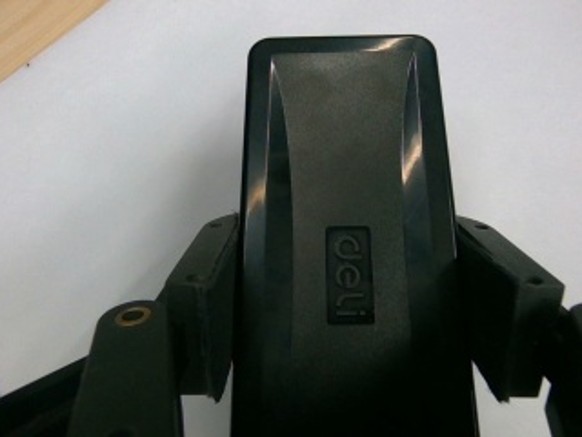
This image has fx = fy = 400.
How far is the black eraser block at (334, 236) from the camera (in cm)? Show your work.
Real size ≈ 4.3 cm
Opposite edges: (242, 236), (453, 236)
Size in the image = 453 − 242 = 211 px
Distance from the camera = focal length × real size ÷ size in the image = 400 × 4.3 ÷ 211 = 8.2 cm
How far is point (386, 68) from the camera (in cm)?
9.1
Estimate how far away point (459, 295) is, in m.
0.08
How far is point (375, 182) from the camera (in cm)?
8.4
